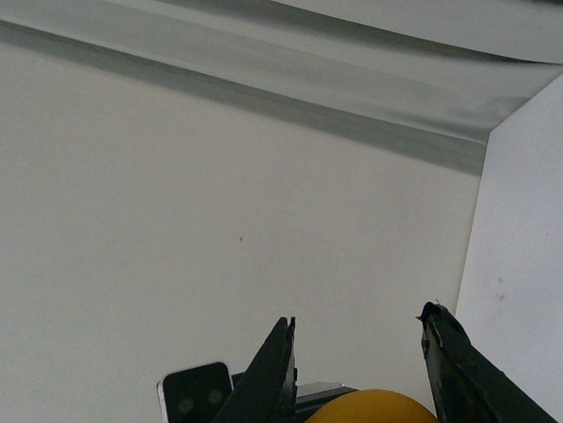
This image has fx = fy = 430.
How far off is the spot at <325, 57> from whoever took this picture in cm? 67.4
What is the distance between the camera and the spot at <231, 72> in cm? 80.1
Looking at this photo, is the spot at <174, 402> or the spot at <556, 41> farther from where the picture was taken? spot at <556, 41>
